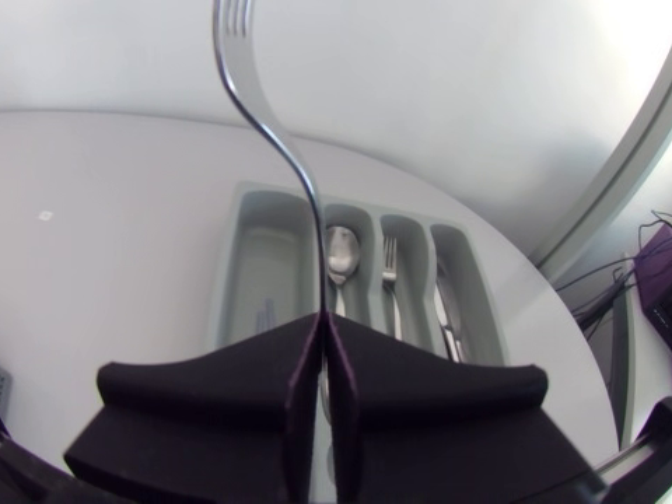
### Guess how far the spot at pixel [140, 59] is from the lens. (in inches) Digits only.
15.0

### How much more distant than the spot at pixel [217, 270] is the spot at pixel [177, 133] in inches? Digits only.
7.3

### If you measured from the camera, would the spot at pixel [202, 242] or the spot at pixel [587, 140] be closer?
spot at pixel [202, 242]

### Say the depth of the spot at pixel [275, 226]. (in inches) Digits only.
13.9

### What is the distance between the camera and the spot at pixel [445, 205] in inches? Digits only.
20.5

### How far off is the spot at pixel [202, 242] from the spot at pixel [140, 59] in inches? Digits only.
14.1

